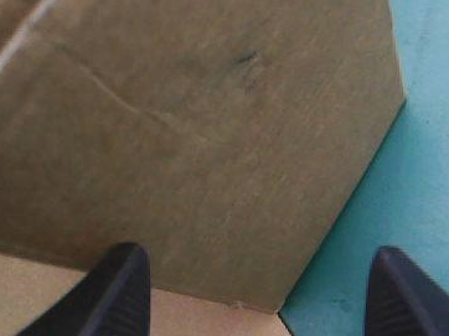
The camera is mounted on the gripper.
How far above or below the gripper's pointing line does the brown box at pixel 132,50 sit in the in-hand camera?
Up: 51 mm.

My fingers vs the brown box at pixel 132,50: how far apart, left to right?
Left: 20 mm.

